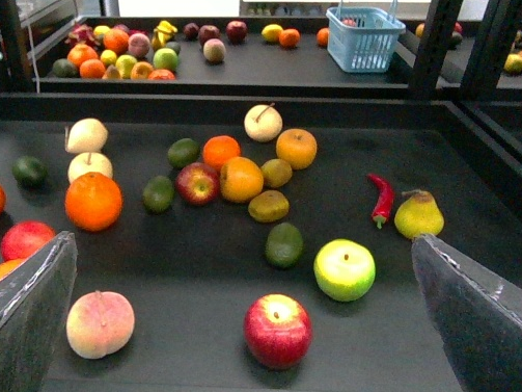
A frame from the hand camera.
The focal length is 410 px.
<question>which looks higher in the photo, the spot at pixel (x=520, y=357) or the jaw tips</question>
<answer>The jaw tips are higher in the photo.</answer>
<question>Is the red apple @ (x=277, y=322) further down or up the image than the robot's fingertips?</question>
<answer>In the image, the red apple @ (x=277, y=322) appears further down.</answer>
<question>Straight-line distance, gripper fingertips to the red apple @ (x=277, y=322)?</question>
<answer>I estimate 43.3 centimeters.</answer>
